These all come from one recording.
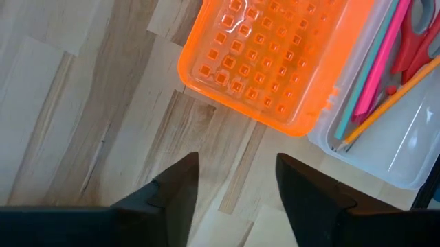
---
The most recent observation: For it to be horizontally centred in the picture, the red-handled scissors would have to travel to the left.
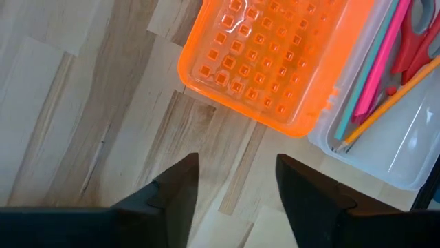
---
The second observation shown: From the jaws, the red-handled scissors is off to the right as seen in the photo.
